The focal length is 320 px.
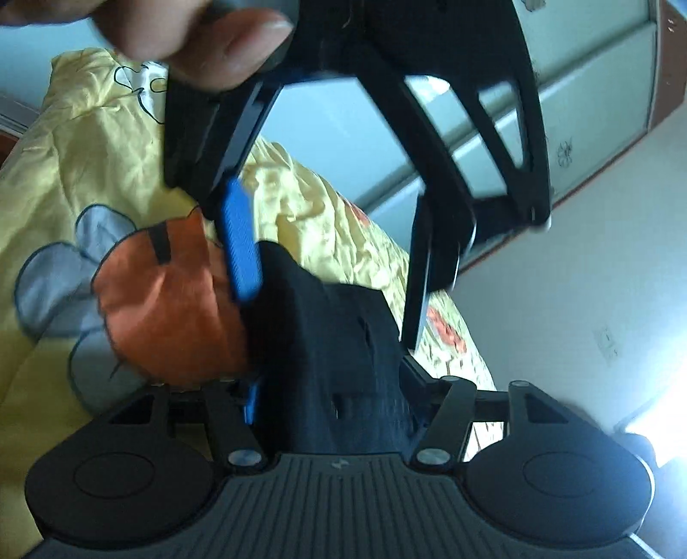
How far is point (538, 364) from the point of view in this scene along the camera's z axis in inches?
52.95

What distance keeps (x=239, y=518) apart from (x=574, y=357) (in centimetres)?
169.0

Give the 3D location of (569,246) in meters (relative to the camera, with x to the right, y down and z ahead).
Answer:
(1.204, -0.246, 1.402)

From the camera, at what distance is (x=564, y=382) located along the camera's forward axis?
4.083ft

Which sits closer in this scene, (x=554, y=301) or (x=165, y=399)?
(x=165, y=399)

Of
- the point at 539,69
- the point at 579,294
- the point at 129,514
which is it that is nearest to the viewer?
the point at 129,514

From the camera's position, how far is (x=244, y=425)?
0.07 meters

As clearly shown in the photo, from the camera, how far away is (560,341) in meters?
1.31

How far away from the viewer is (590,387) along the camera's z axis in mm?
1162

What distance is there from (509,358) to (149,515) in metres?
1.68

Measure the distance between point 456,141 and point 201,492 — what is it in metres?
1.21

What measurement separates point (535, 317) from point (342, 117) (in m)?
1.30

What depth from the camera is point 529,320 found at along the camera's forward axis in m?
1.44

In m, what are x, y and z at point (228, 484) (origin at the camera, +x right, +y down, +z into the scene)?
(-0.021, 0.035, 0.048)

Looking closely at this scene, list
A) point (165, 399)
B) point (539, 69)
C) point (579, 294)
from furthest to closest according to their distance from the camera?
1. point (579, 294)
2. point (539, 69)
3. point (165, 399)

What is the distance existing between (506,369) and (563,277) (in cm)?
56.8

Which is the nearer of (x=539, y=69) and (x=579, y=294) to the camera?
(x=539, y=69)

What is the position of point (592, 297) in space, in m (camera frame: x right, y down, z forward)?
(1.261, 0.029, 1.272)

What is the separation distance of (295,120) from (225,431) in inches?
35.70

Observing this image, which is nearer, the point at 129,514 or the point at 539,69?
the point at 129,514

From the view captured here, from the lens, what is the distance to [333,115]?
2.709 feet

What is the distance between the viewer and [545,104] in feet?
3.03

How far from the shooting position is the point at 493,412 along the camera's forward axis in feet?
0.28
